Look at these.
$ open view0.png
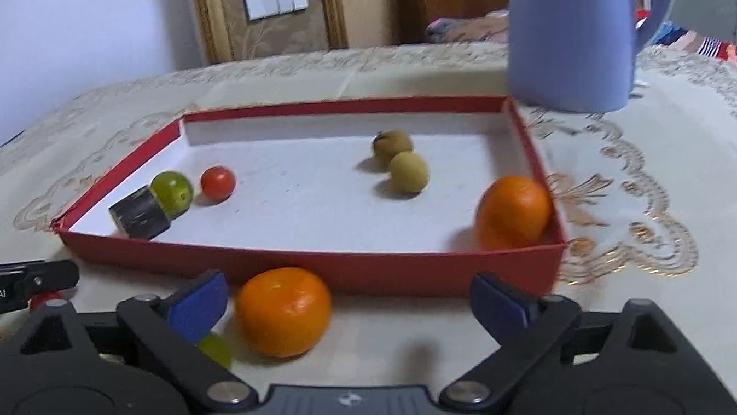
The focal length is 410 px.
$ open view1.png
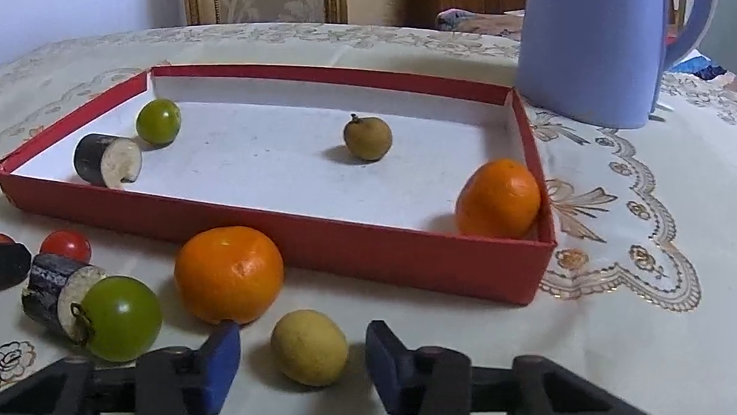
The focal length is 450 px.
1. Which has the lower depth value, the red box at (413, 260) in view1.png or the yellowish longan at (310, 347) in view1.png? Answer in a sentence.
That would be the yellowish longan.
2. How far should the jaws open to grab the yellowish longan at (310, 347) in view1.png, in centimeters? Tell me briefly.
2.7 cm
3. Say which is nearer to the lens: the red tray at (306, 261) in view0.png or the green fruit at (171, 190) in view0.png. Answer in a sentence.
I'd say the red tray.
